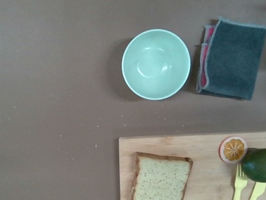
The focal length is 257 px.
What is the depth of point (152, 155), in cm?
51.7
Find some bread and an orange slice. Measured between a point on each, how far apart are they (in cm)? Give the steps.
Bread: pixel (161, 186), depth ≈ 51.8 cm
Orange slice: pixel (232, 149), depth ≈ 51.8 cm
Gap in the image plane ≈ 16.3 cm
Depth gap = 51.8 − 51.8 = 0.0 cm
Total distance = √(gap in the image plane² + depth gap²) = √(16.3² + 0.0²) = 16.3 cm
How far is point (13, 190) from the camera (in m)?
0.543
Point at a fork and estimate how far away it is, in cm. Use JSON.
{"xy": [235, 196], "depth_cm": 54.3}
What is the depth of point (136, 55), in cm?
47.1
